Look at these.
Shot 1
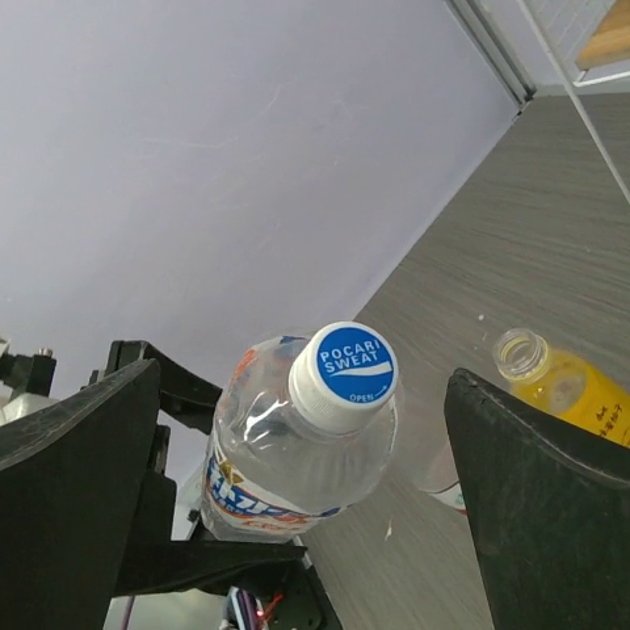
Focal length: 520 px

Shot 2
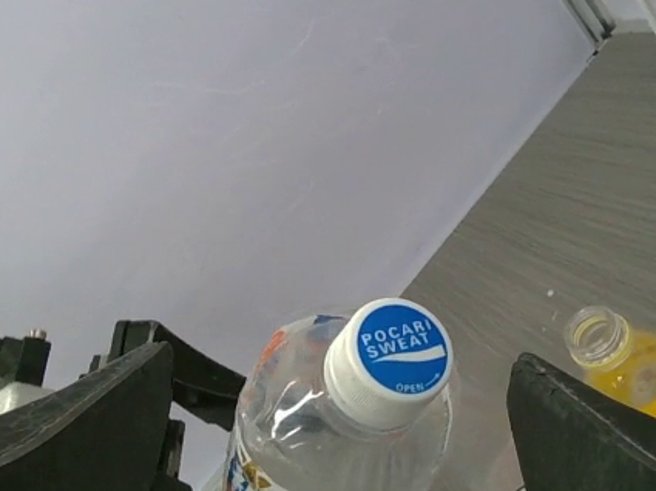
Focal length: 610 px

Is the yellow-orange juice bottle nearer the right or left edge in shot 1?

right

